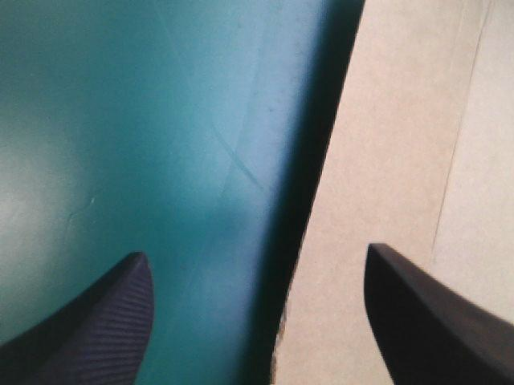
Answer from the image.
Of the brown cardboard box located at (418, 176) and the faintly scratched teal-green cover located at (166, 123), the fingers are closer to the faintly scratched teal-green cover.
